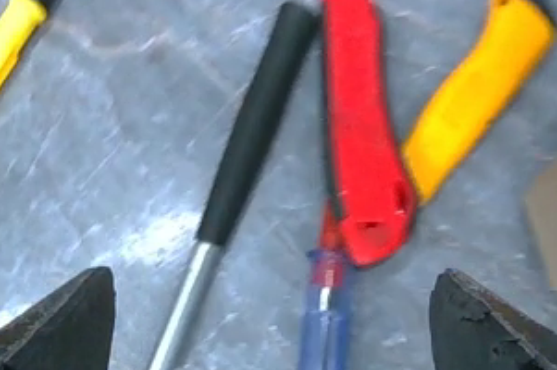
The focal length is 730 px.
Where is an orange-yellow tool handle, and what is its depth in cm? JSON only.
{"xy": [519, 32], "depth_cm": 34.9}
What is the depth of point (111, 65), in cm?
36.4
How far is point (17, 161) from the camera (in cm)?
35.3
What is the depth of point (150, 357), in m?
0.33
